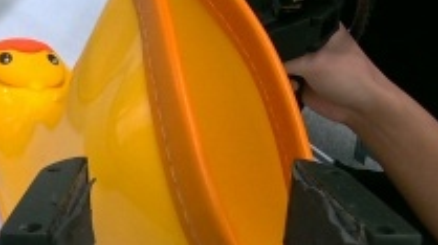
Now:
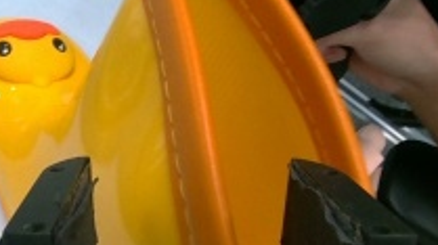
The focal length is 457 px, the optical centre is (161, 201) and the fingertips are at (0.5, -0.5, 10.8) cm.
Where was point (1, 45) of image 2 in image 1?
[3, 55]
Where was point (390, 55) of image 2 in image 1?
[334, 84]
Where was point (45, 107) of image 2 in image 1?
[40, 110]
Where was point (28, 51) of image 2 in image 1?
[26, 61]
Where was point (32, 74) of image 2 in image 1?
[29, 80]
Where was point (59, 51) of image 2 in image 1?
[53, 64]
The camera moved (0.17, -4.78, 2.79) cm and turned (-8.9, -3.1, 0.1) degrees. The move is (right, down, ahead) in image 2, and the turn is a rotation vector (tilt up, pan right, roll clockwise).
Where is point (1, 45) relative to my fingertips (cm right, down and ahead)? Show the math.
In image 1: (3, 55)
Lens distortion: small
Corrected for the turn = (3, 55) rotated by (8.9, 3.1, -0.1) degrees = (21, -24)
Parallax in y = -24 - 45 = -69 px
Pixels from centre = -24 - 201 = -225 px
Depth = (focal length * move down - pixels from centre * move ahead) / parallax = (457 * (-4.78) - (-225) * 2.79) / (-69) = (-2184.46 - (-627.75)) / (-69) = -1556.71 / (-69) = 22.6 cm
Right of the camera ~ -8.0 cm
Down from the camera ~ -7.8 cm
From the fingertips = (right, down, depth) - fingertips = (-8.0, -7.8, 22.6) - (0.5, -0.5, 10.8) = (-8.5, -7.3, 11.8) cm
Would the fingertips close on that exact spot? no
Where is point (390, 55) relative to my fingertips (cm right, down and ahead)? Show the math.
In image 1: (334, 84)
Lens distortion: small
Corrected for the turn = (334, 84) rotated by (8.9, 3.1, -0.1) degrees = (373, 0)
Parallax in y = 0 - 55 = -55 px
Pixels from centre = 0 - 201 = -201 px
Depth = (focal length * move down - pixels from centre * move ahead) / parallax = (457 * (-4.78) - (-201) * 2.79) / (-55) = (-2184.46 - (-560.79)) / (-55) = -1623.67 / (-55) = 29.5 cm
Right of the camera = (x - centre x) * depth / focal length = (390 - 161) * 29.5 / 457 = 14.8 cm
Down from the camera = (y - centre y) * depth / focal length = (55 - 201) * 29.5 / 457 = -9.4 cm
From the fingertips = (right, down, depth) - fingertips = (14.8, -9.4, 29.5) - (0.5, -0.5, 10.8) = (14.3, -8.9, 18.7) cm
Would the fingertips close on that exact spot? no
